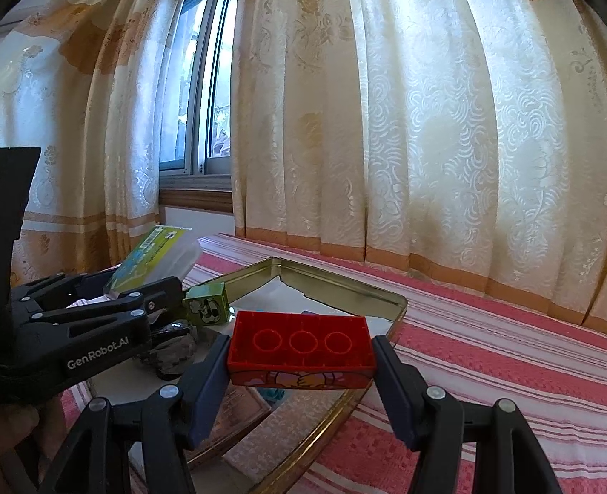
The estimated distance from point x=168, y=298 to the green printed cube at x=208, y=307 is 8.6 centimeters.
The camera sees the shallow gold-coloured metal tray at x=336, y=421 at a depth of 14.0 centimeters.
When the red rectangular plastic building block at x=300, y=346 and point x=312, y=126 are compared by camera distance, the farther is point x=312, y=126.
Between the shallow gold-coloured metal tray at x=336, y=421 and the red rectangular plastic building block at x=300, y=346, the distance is 8.0 centimeters.
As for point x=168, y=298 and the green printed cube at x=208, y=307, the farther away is the green printed cube at x=208, y=307.
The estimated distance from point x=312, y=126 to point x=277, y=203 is 18.3 centimeters.
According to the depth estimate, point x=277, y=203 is 56.9 centimeters from the camera.
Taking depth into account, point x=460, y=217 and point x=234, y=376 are 43.0 centimeters apart.
